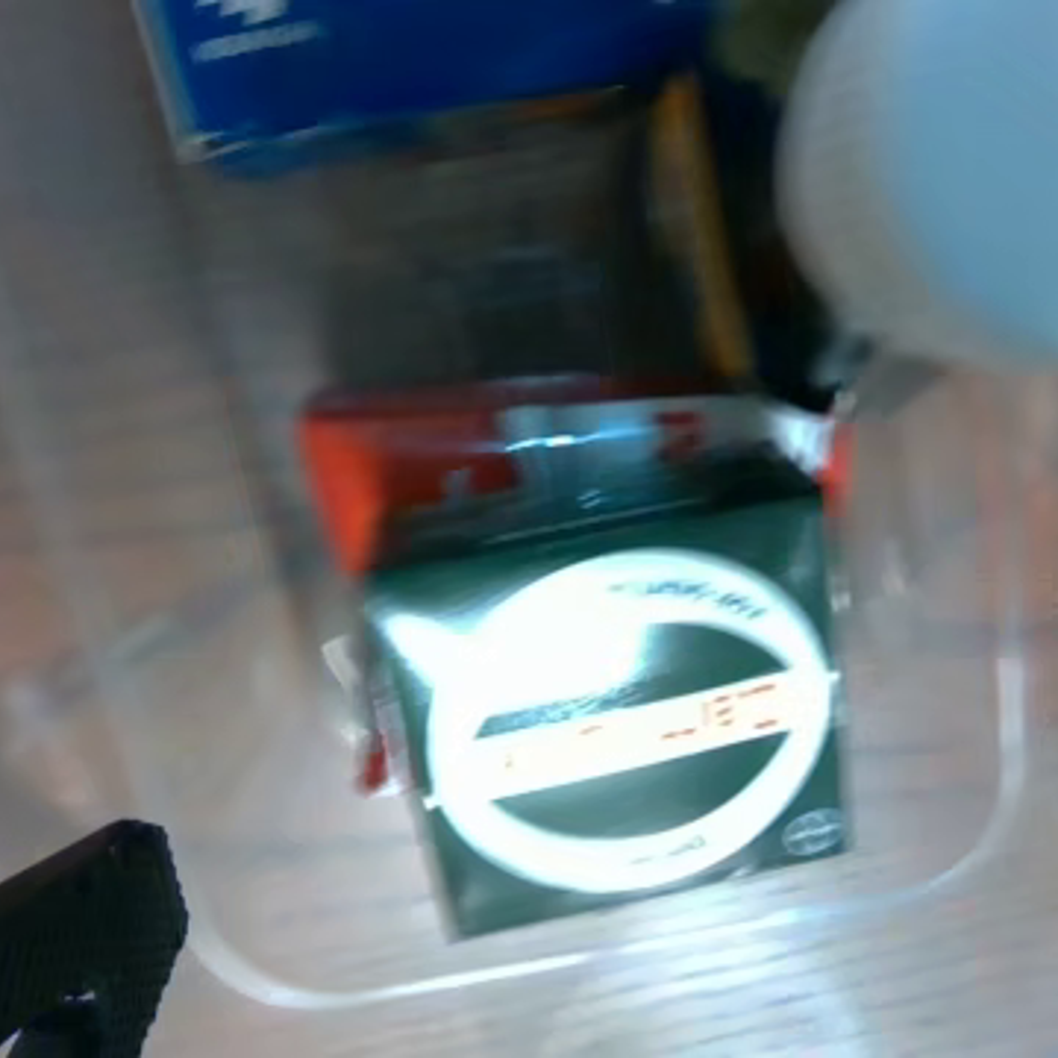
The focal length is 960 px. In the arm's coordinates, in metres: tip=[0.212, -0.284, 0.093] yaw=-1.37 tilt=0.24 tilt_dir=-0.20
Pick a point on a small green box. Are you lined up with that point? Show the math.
Small green box: pixel (603, 656)
Spot straight below the gripper: (566, 685)
Gap right in the image ≈ 0.006 m
Gap up in the image ≈ 0.005 m
Image right, in the arm's axes = (cos(yaw), sin(yaw)) = (cos(-1.37), sin(-1.37)) = (0.199, -0.980)
Image up, in the arm's axes = (-sin(yaw), cos(yaw)) = (0.980, 0.199)
Move = gap right × image right + gap up × image up = 0.006 × (0.199, -0.980) + 0.005 × (0.980, 0.199) = (0.006, -0.005) m
Goal = tip + move = (0.212, -0.284) + (0.006, -0.005) = (0.218, -0.289) m
Length of the move = √(0.006² + (-0.005)²) = 0.008 m
Lined up (within 0.02 m)? 0.008 < 0.02, so yes
